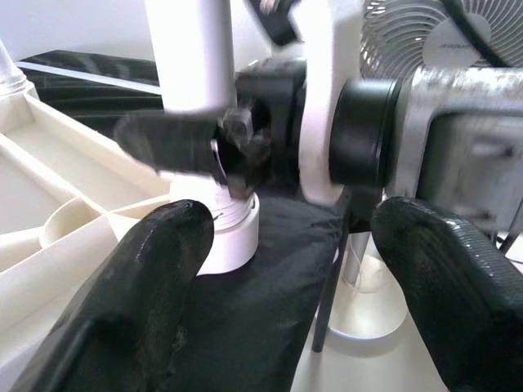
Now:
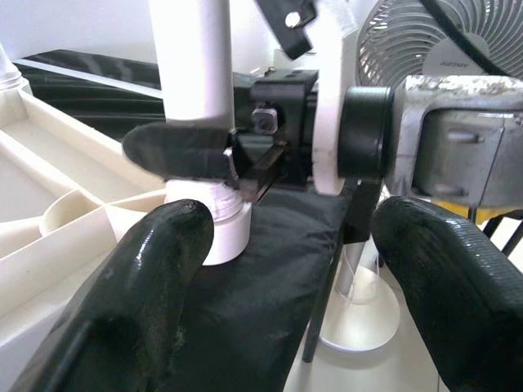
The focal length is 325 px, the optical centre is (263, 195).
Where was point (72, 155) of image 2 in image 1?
[73, 160]
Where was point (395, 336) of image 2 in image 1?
[403, 323]
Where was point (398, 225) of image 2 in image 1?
on the gripper
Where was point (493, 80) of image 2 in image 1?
moved
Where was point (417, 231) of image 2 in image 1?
on the gripper
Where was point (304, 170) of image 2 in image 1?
moved
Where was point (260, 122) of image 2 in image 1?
moved
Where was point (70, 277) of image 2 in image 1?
[76, 286]
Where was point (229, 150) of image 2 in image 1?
moved
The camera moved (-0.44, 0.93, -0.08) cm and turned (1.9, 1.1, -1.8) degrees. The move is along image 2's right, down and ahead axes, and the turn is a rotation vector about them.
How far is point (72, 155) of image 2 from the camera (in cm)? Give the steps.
In image 1: (73, 160)
Lens distortion: small
With the camera's turn undone = (73, 160) rotated by (-1.9, -1.1, 1.8) degrees = (66, 164)
Disparity in y = 164 - 155 = 9 px, too small to triangulate
Depth by eye ≈ 31.1 cm
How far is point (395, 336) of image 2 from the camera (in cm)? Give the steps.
In image 1: (403, 323)
Lens distortion: small
With the camera's turn undone = (403, 323) rotated by (-1.9, -1.1, 1.8) degrees = (393, 339)
Disparity in y = 339 - 336 = 3 px, too small to triangulate
Depth by eye ≈ 89.2 cm
